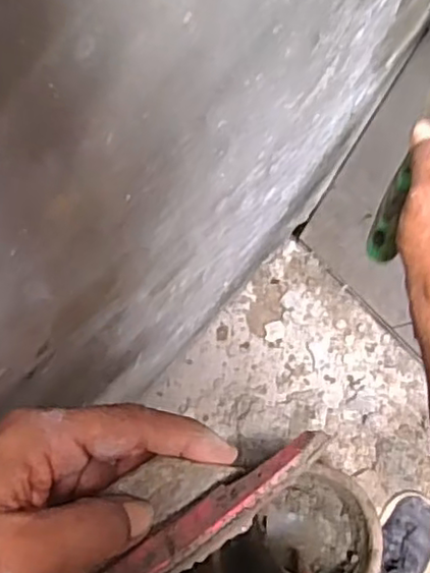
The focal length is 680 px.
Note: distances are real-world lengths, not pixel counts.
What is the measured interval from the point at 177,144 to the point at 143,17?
0.089m

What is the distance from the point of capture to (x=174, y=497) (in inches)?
12.02

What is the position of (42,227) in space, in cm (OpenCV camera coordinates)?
(-4.9, -1.6, 19.8)

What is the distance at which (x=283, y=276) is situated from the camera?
131.9cm

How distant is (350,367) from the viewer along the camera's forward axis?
1.325m

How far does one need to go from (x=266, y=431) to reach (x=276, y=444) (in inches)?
1.85

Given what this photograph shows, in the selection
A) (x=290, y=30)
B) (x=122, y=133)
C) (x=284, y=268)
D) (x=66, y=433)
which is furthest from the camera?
(x=284, y=268)

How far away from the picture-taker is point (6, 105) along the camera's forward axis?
136 mm

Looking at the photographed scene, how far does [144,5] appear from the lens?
0.152 m

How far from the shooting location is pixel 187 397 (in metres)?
1.304

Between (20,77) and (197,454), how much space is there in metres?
0.211

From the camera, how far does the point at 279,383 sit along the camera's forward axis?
1.324 m

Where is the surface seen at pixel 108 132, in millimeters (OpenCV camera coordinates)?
(-28, -41, 187)

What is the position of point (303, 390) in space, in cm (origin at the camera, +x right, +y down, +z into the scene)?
(17.6, 20.7, 132.2)

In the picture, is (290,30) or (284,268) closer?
(290,30)

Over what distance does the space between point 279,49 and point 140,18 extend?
11.6cm

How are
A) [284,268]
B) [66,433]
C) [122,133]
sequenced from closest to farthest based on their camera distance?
[122,133] → [66,433] → [284,268]

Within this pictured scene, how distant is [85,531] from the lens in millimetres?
260

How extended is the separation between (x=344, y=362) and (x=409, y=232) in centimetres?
91.6

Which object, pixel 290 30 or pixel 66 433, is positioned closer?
pixel 290 30

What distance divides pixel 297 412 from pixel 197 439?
1.033m

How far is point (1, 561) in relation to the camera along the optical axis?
24.4 cm
